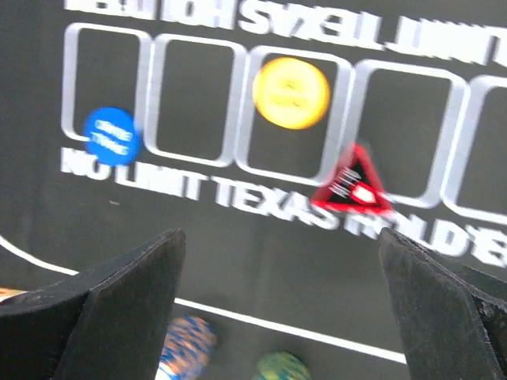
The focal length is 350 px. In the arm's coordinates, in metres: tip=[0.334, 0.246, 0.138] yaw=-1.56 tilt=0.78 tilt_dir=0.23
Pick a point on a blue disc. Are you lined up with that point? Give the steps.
Blue disc: at (114, 138)
Spot straight below the gripper: (312, 220)
Offset right in the picture ≈ -0.163 m
Offset up in the picture ≈ 0.065 m
Picture right, in the arm's axes = (cos(yaw), sin(yaw)) = (cos(-1.56), sin(-1.56)) = (0.011, -1.000)
Picture up, in the arm's axes = (-sin(yaw), cos(yaw)) = (1.000, 0.011)
Move = offset right · picture right + offset up · picture up = -0.163 · (0.011, -1.000) + 0.065 · (1.000, 0.011) = (0.063, 0.164) m
Goal = tip + move = (0.334, 0.246) + (0.063, 0.164) = (0.397, 0.410) m
Length of the move = √(0.063² + 0.164²) = 0.176 m
Lined up (within 0.02 m)? 0.176 ≥ 0.02, so no
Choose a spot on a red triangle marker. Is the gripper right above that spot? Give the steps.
Red triangle marker: at (352, 194)
Spot straight below the gripper: (312, 220)
Offset right in the picture ≈ 0.030 m
Offset up in the picture ≈ 0.022 m
Picture right, in the arm's axes = (cos(yaw), sin(yaw)) = (cos(-1.56), sin(-1.56)) = (0.011, -1.000)
Picture up, in the arm's axes = (-sin(yaw), cos(yaw)) = (1.000, 0.011)
Move = offset right · picture right + offset up · picture up = 0.030 · (0.011, -1.000) + 0.022 · (1.000, 0.011) = (0.022, -0.030) m
Goal = tip + move = (0.334, 0.246) + (0.022, -0.030) = (0.356, 0.216) m
Length of the move = √(0.022² + (-0.030)²) = 0.037 m
Lined up (within 0.02 m)? 0.037 ≥ 0.02, so no
